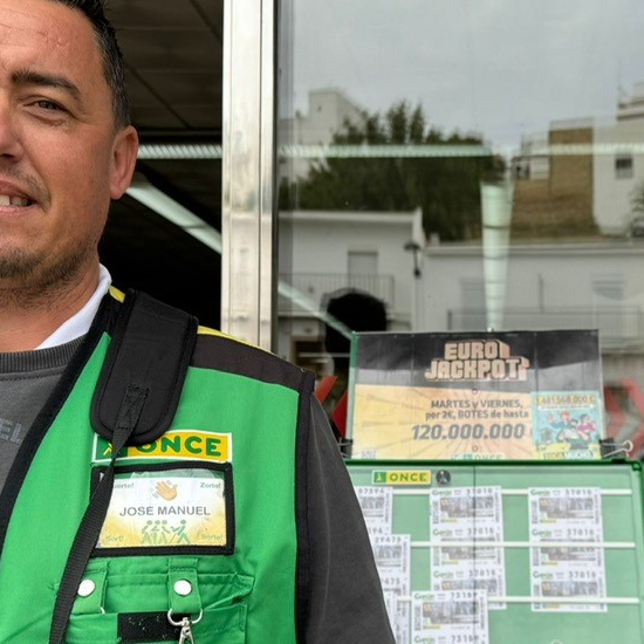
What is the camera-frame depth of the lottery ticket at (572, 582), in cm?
218.4
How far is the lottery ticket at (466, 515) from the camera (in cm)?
226.0
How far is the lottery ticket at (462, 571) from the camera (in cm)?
221.1
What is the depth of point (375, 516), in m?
2.279
